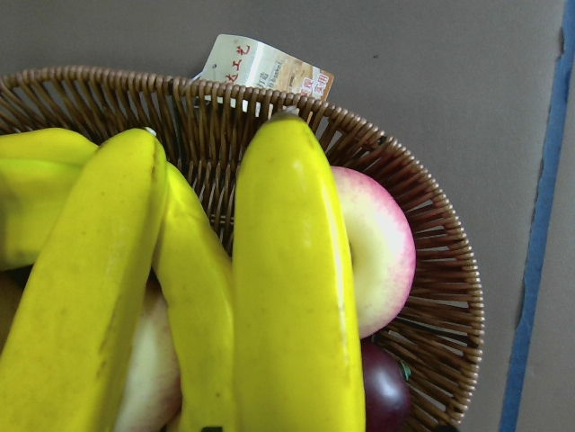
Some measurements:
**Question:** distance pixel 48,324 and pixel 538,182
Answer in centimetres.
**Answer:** 25.9 cm

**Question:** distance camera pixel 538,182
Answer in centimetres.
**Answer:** 24.6 cm

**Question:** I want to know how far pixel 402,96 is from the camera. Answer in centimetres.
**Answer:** 24.4 cm

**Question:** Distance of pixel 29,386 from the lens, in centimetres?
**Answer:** 13.8 cm

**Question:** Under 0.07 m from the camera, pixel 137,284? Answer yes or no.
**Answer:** no

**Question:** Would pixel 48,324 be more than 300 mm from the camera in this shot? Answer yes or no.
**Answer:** no

